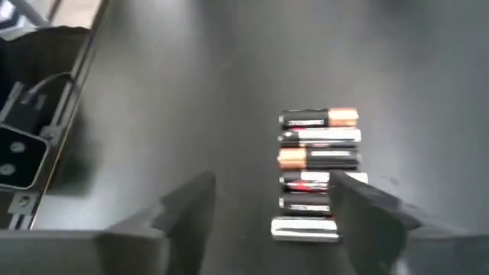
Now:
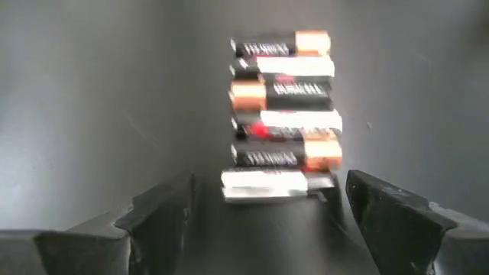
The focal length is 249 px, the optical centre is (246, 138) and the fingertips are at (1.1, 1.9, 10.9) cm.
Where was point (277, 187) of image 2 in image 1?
[313, 229]
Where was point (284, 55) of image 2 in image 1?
[320, 126]
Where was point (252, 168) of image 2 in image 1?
[295, 216]
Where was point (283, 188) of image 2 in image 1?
[317, 230]
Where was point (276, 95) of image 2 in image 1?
[314, 158]
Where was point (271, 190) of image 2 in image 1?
[308, 232]
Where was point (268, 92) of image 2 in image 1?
[307, 155]
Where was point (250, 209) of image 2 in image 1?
[293, 247]
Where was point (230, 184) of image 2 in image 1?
[277, 226]
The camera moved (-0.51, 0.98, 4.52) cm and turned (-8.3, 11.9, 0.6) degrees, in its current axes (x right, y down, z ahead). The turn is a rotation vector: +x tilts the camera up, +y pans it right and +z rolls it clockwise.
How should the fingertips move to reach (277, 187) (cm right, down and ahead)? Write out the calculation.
Same point in image 1: (313, 229)
Lens distortion: small
With the camera's turn undone = (313, 229) rotated by (8.3, -11.9, -0.6) degrees = (259, 187)
Shift in x = 259 - 277 = -18 px
Pixels from centre = 259 - 246 = 13 px
Depth = (focal length * move right - pixels from centre * move ahead) / shift = (249 * (-0.51) - 13 * 4.52) / (-18) = (-126.99 - 58.76) / (-18) = -185.75 / (-18) = 10.3 cm
Right of the camera = (x - centre x) * depth / focal length = (277 - 246) * 10.3 / 249 = 1.3 cm
Down from the camera = (y - centre y) * depth / focal length = (187 - 138) * 10.3 / 249 = 2.0 cm
From the fingertips = (right, down, depth) - fingertips = (1.3, 2.0, 10.3) - (1.1, 1.9, 10.9) = (0.2, 0.1, -0.6) cm
Between the fingers? yes
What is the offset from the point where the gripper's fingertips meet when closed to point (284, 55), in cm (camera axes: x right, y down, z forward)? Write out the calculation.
Same point in image 1: (320, 126)
Lens distortion: small
With the camera's turn undone = (320, 126) rotated by (8.3, -11.9, -0.6) degrees = (267, 90)
Shift in y = 90 - 55 = 35 px
Pixels from centre = 90 - 138 = -48 px
Depth = (focal length * move down - pixels from centre * move ahead) / shift = (249 * 0.98 - (-48) * 4.52) / 35 = (244.02 - (-216.96)) / 35 = 460.98 / 35 = 13.2 cm
Right of the camera = (x - centre x) * depth / focal length = (284 - 246) * 13.2 / 249 = 2.0 cm
Down from the camera = (y - centre y) * depth / focal length = (55 - 138) * 13.2 / 249 = -4.4 cm
From the fingertips = (right, down, depth) - fingertips = (2.0, -4.4, 13.2) - (1.1, 1.9, 10.9) = (0.9, -6.3, 2.3) cm
Between the fingers? no
